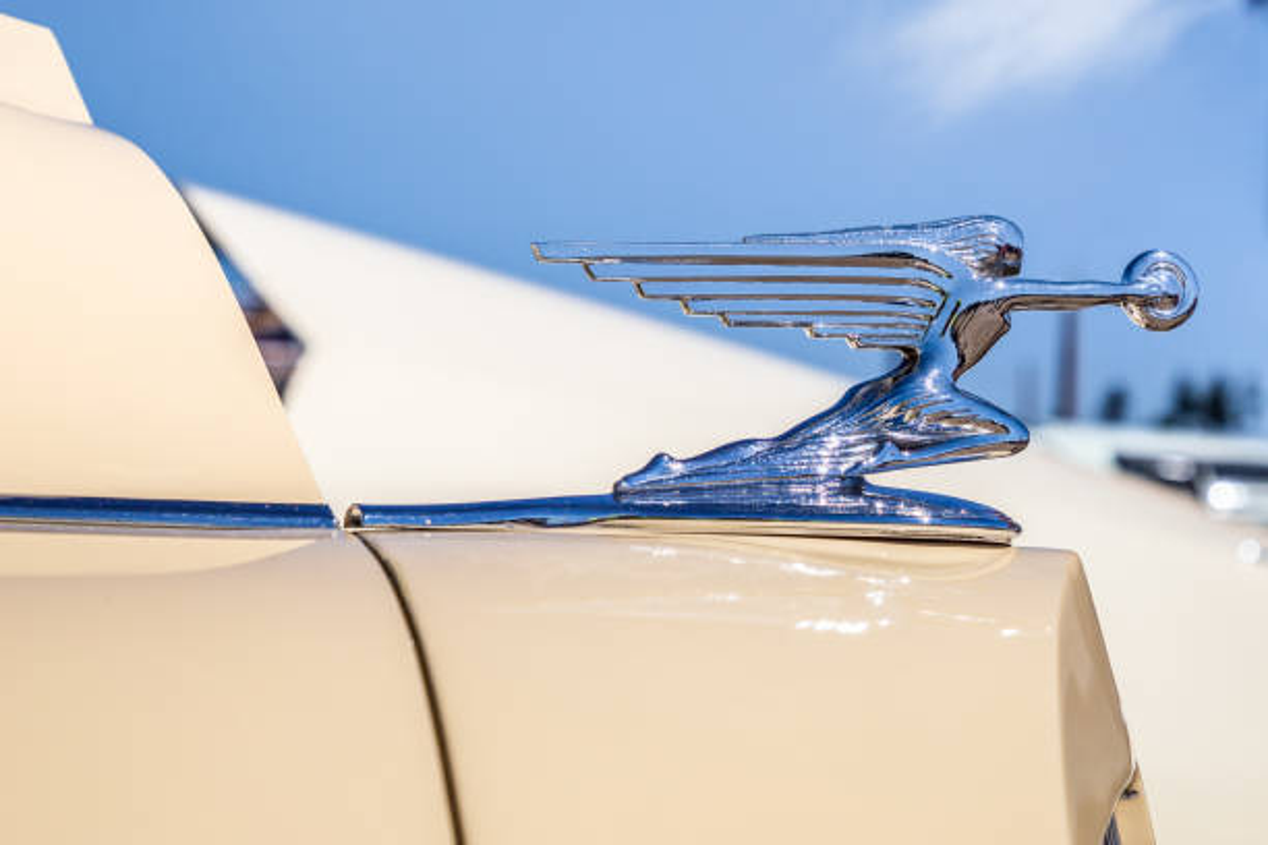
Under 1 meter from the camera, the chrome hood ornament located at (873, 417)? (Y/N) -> Y
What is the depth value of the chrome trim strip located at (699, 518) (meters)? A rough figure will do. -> 0.67 meters
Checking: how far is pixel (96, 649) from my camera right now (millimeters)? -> 516 millimeters
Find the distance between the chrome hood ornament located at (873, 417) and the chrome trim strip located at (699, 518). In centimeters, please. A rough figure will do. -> 8 centimeters
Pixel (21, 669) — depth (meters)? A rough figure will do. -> 0.51 meters
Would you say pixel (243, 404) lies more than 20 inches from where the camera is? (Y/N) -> Y
